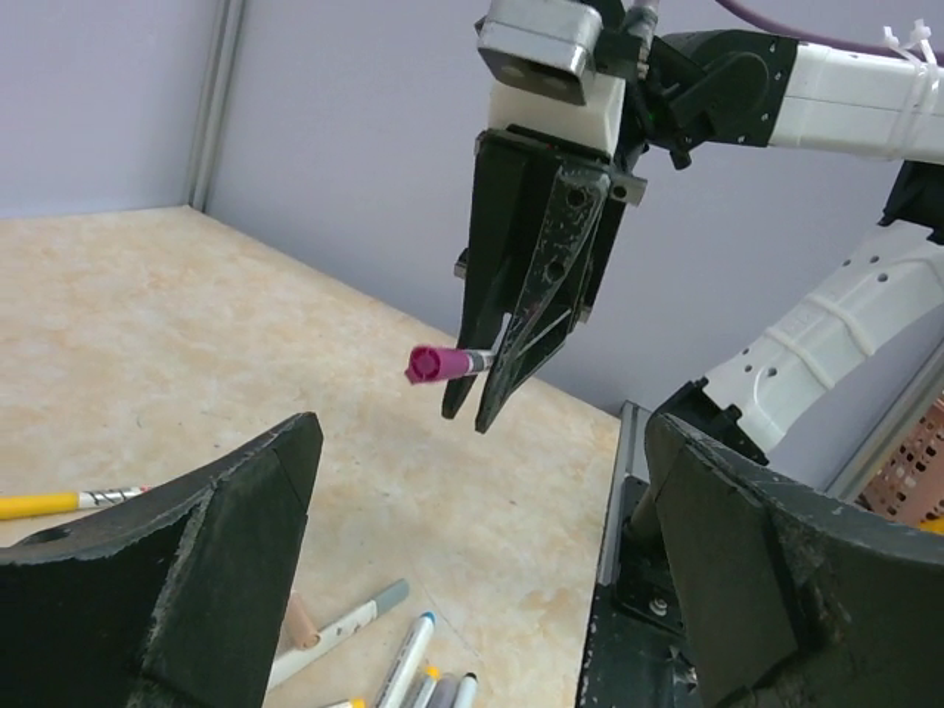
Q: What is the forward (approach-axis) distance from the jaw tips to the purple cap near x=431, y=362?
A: Looking down the gripper's axis, the fingertips are behind the purple cap near x=431, y=362 by 3.0cm.
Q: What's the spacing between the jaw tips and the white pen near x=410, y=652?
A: The Euclidean distance from the gripper fingertips to the white pen near x=410, y=652 is 24.0cm.
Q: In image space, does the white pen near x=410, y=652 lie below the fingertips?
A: Yes.
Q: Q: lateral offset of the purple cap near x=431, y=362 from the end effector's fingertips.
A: To line the gripper up with the purple cap near x=431, y=362, it needs to move 1.6cm to the left.
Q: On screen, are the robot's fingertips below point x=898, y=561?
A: No.
